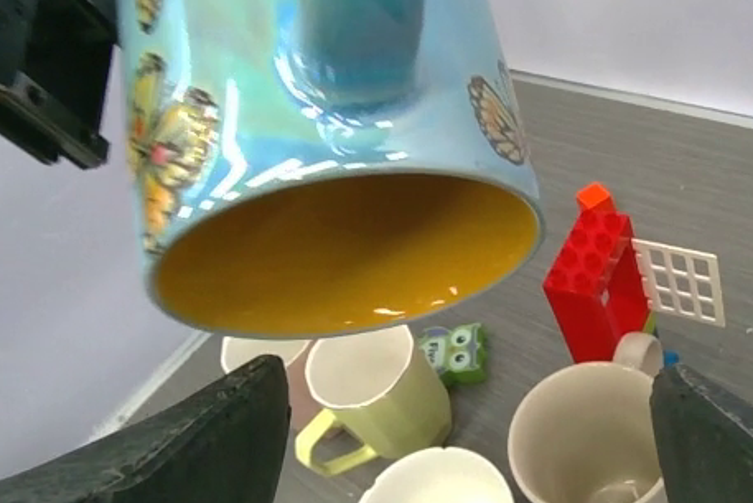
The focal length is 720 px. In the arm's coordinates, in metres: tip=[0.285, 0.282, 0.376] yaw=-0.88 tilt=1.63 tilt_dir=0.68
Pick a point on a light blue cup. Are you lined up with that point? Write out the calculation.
Light blue cup: at (323, 106)
Spot straight below the gripper: below the picture
Offset right in the picture: about -0.006 m
Offset up in the picture: about 0.014 m
Picture right, in the arm's axes = (cos(yaw), sin(yaw)) = (cos(-0.88), sin(-0.88)) = (0.637, -0.771)
Picture up, in the arm's axes = (-sin(yaw), cos(yaw)) = (0.771, 0.637)
Move = offset right * picture right + offset up * picture up = -0.006 * (0.637, -0.771) + 0.014 * (0.771, 0.637) = (0.007, 0.014) m
Goal = tip + move = (0.285, 0.282) + (0.007, 0.014) = (0.292, 0.296) m
Length of the move = sqrt(0.007^2 + 0.014^2) = 0.016 m
Lined up (within 0.02 m)? 0.016 < 0.02, so yes
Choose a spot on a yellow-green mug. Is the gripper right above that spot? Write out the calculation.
Yellow-green mug: at (376, 386)
Spot straight below the gripper: below the picture
Offset right in the picture: about -0.159 m
Offset up in the picture: about 0.214 m
Picture right, in the arm's axes = (cos(yaw), sin(yaw)) = (cos(-0.88), sin(-0.88)) = (0.637, -0.771)
Picture up, in the arm's axes = (-sin(yaw), cos(yaw)) = (0.771, 0.637)
Move = offset right * picture right + offset up * picture up = -0.159 * (0.637, -0.771) + 0.214 * (0.771, 0.637) = (0.064, 0.259) m
Goal = tip + move = (0.285, 0.282) + (0.064, 0.259) = (0.349, 0.541) m
Length of the move = sqrt(0.064^2 + 0.259^2) = 0.267 m
Lined up (within 0.02 m)? 0.267 >= 0.02, so no
